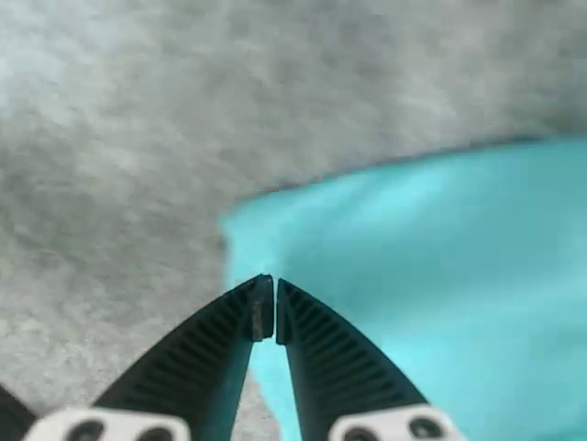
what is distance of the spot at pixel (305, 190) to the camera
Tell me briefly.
The estimated depth of the spot at pixel (305, 190) from the camera is 13.8 centimetres.
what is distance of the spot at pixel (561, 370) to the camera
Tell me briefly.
The estimated depth of the spot at pixel (561, 370) from the camera is 17.2 centimetres.
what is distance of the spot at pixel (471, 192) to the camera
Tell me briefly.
The estimated depth of the spot at pixel (471, 192) from the camera is 13.1 centimetres.
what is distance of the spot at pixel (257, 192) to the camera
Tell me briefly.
The estimated depth of the spot at pixel (257, 192) from the camera is 14.4 centimetres.
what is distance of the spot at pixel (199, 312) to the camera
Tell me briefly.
The estimated depth of the spot at pixel (199, 312) from the camera is 11.1 centimetres.
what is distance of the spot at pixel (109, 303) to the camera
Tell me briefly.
The estimated depth of the spot at pixel (109, 303) from the camera is 17.3 centimetres.
